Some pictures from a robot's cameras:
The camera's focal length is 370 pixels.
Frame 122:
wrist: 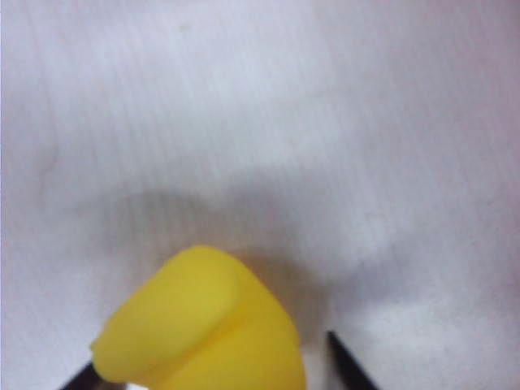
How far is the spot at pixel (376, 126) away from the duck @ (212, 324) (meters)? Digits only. 0.067
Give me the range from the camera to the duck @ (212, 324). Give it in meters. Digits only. 0.078
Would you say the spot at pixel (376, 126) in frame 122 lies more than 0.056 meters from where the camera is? Yes.
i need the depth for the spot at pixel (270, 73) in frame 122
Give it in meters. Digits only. 0.102
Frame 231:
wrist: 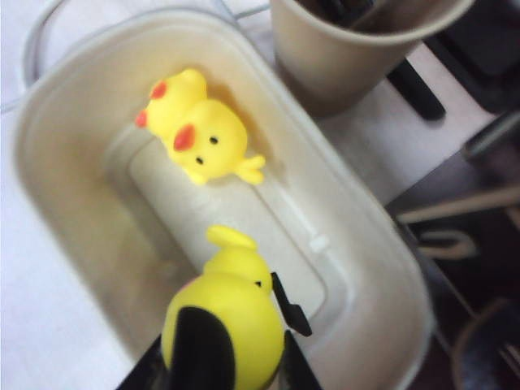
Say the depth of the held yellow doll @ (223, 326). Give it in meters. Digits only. 0.076
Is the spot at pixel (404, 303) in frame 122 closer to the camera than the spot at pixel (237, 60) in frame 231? Yes.
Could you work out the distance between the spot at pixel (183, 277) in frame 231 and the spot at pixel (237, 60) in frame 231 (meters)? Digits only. 0.106
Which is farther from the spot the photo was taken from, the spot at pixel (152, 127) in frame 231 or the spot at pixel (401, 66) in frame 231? spot at pixel (401, 66) in frame 231
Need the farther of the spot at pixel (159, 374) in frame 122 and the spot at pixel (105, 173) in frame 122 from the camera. spot at pixel (105, 173) in frame 122
